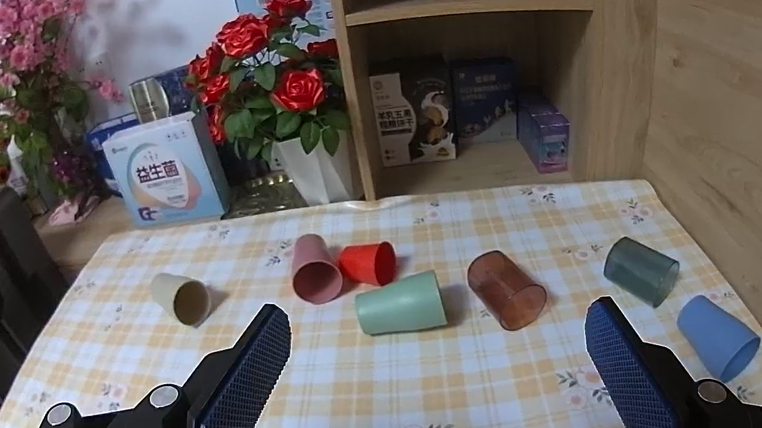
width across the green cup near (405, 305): 6.3 centimetres.
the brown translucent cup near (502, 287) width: 6.3 centimetres.
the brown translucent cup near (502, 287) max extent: 11.1 centimetres.
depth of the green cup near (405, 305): 48.5 centimetres.
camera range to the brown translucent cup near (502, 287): 48.9 centimetres.
